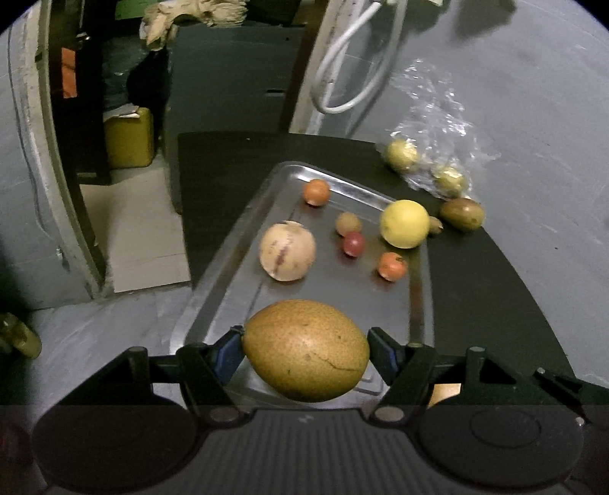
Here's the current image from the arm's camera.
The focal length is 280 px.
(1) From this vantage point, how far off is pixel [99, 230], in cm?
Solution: 105.5
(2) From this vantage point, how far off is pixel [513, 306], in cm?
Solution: 33.0
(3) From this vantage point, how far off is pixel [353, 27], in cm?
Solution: 41.7
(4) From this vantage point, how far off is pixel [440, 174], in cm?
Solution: 43.5
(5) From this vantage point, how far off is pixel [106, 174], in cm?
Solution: 120.4
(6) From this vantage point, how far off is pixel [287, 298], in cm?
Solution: 24.1
